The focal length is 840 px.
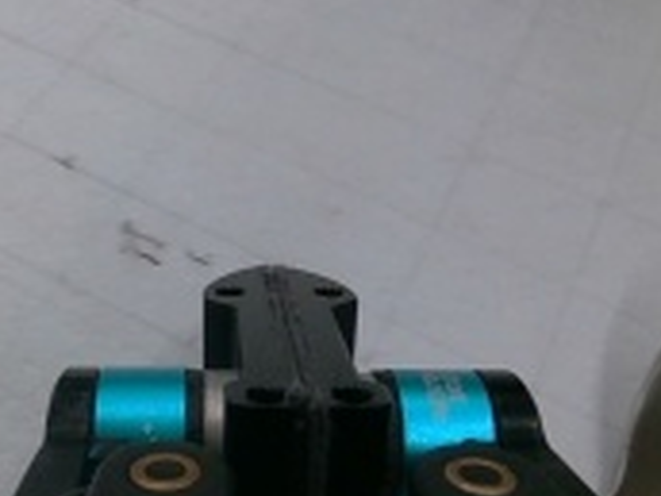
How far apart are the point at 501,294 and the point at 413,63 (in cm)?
5.1

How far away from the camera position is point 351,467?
72 mm

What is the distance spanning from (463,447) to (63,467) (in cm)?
3.5

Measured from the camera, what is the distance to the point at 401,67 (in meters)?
0.163

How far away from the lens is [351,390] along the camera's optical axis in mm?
75

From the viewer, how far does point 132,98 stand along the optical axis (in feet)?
0.488

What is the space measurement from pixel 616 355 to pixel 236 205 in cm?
6.4

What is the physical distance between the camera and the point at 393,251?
14.0cm

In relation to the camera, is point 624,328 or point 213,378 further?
point 624,328

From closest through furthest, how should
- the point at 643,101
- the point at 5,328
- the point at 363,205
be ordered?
the point at 5,328, the point at 363,205, the point at 643,101

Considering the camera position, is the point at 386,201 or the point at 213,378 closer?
the point at 213,378

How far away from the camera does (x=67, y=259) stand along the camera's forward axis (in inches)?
5.04

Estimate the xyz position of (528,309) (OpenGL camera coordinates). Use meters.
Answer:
(0.030, -0.010, -0.138)

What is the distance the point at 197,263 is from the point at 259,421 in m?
0.064

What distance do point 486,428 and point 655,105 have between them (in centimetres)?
11.1

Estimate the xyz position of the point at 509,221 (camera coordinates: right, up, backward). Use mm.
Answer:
(29, 4, -147)

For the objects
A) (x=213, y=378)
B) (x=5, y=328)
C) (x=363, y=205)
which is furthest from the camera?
(x=363, y=205)

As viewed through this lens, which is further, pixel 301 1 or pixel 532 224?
pixel 301 1

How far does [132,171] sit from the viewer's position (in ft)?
0.459

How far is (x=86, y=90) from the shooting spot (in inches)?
5.82

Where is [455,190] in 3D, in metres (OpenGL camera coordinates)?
(0.021, 0.010, -0.149)

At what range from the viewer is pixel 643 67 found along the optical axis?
174mm

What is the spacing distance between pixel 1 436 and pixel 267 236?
0.172 feet
